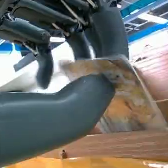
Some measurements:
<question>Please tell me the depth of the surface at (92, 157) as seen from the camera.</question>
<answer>Approximately 16.0 centimeters.</answer>
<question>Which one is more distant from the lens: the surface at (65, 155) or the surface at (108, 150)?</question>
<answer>The surface at (65, 155) is the farther one.</answer>
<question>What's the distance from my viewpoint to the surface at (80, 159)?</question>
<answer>Somewhere near 16.9 centimeters.</answer>
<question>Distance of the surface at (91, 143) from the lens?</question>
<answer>Roughly 15.9 centimeters.</answer>
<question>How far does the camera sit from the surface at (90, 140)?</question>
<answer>Roughly 15.9 centimeters.</answer>
